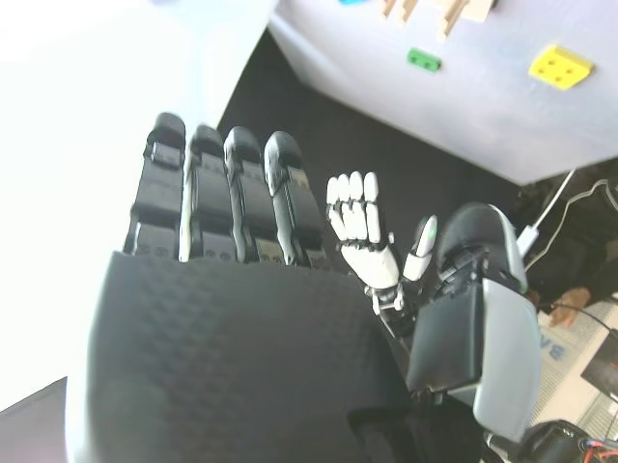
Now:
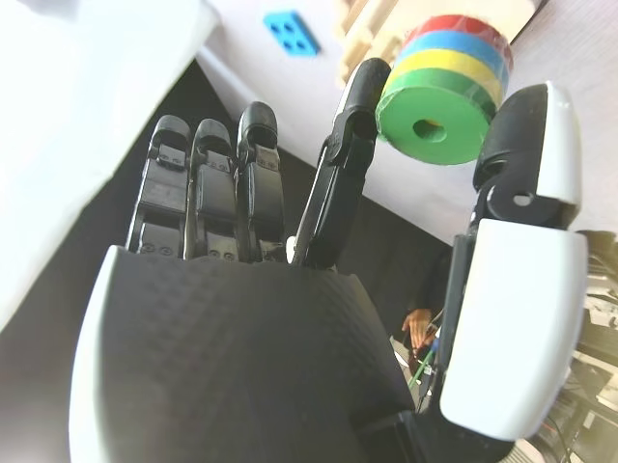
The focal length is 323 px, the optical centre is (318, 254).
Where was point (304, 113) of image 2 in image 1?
[360, 60]
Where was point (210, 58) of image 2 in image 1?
[279, 24]
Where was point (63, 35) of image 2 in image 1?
[173, 20]
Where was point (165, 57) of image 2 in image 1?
[244, 26]
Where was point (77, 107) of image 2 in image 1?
[185, 76]
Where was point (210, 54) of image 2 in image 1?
[280, 20]
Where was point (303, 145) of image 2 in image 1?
[362, 94]
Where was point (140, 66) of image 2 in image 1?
[226, 37]
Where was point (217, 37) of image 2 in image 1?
[285, 2]
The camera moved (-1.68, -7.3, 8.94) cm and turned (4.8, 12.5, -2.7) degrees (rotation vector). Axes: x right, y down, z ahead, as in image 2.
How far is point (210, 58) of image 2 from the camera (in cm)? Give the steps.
Same point in image 1: (279, 24)
Lens distortion: small
Corrected for the turn = (279, 24) rotated by (-4.8, -12.5, 2.7) degrees = (219, 50)
Disparity in x = 219 − 210 = 9 px, too small to triangulate
Estimated depth ≈ 49.2 cm
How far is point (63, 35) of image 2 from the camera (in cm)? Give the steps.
Same point in image 1: (173, 20)
Lens distortion: too large to triangulate
Estimated depth ≈ 30.9 cm
